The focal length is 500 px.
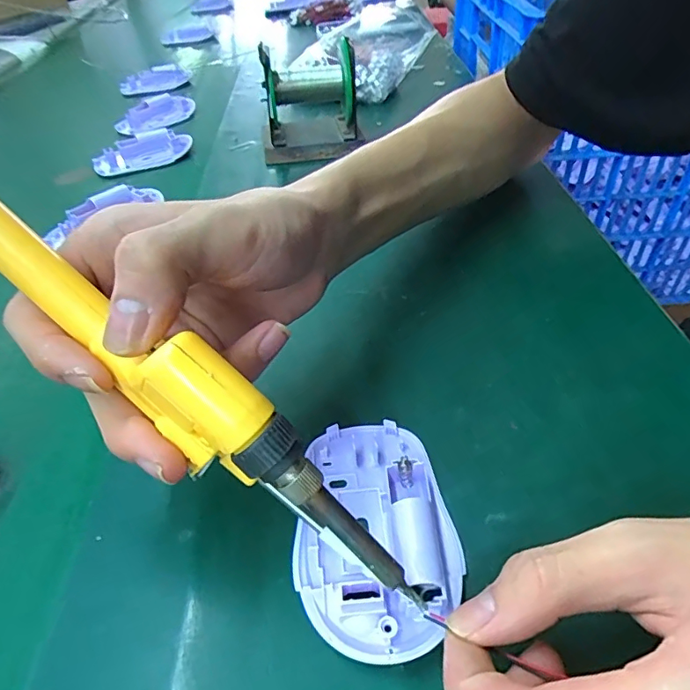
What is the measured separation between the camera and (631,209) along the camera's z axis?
66.5cm

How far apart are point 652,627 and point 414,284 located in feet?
0.745

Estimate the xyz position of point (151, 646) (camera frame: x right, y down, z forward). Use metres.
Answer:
(-0.068, 0.106, 0.176)

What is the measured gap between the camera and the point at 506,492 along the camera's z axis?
8.32 inches

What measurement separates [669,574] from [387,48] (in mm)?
609

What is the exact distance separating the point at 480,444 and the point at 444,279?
14.0cm

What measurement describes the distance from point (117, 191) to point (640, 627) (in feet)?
1.416

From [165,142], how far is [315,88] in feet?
0.526

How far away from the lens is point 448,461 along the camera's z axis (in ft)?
0.732

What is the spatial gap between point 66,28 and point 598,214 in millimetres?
977

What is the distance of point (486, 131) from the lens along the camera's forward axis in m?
0.325

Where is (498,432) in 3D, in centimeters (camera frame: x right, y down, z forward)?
(7.2, 4.1, 23.5)

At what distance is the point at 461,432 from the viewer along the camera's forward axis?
236 mm

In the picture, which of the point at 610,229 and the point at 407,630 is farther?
the point at 610,229

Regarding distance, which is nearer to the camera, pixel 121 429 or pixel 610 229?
pixel 121 429

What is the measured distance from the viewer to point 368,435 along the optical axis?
234 millimetres

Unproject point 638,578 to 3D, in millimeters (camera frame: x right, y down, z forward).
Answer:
(84, 67, 143)

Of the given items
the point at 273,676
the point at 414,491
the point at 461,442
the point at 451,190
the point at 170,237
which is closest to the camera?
the point at 170,237

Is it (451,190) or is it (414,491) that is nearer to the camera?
(414,491)

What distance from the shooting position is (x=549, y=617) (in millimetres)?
146

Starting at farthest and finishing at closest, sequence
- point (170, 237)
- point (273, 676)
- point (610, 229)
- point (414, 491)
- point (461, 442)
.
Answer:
point (610, 229) > point (461, 442) > point (414, 491) > point (273, 676) > point (170, 237)

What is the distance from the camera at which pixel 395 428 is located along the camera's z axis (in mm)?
233

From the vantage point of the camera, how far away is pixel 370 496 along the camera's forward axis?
0.211 meters
